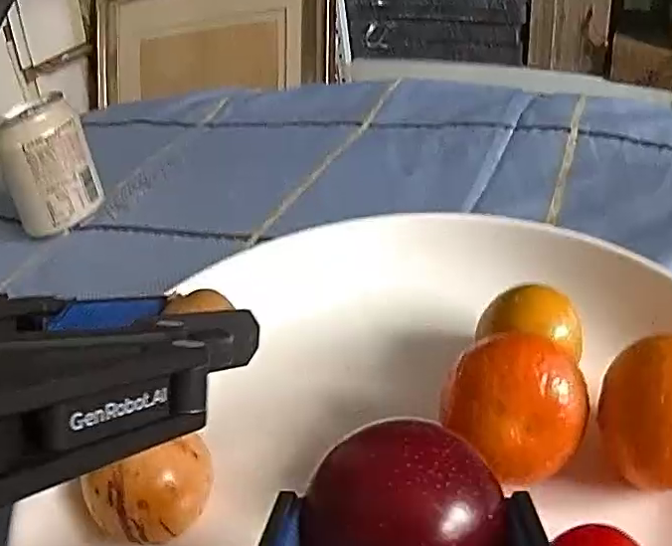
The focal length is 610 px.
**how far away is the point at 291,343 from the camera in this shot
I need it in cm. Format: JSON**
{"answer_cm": 25.0}

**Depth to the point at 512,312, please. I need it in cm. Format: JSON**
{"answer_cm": 20.1}

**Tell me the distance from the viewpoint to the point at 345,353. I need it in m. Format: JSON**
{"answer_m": 0.245}

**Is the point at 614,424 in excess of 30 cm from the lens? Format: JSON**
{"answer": false}

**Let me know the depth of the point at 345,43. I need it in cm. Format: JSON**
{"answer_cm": 128.8}

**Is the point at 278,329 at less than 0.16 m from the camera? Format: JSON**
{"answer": false}

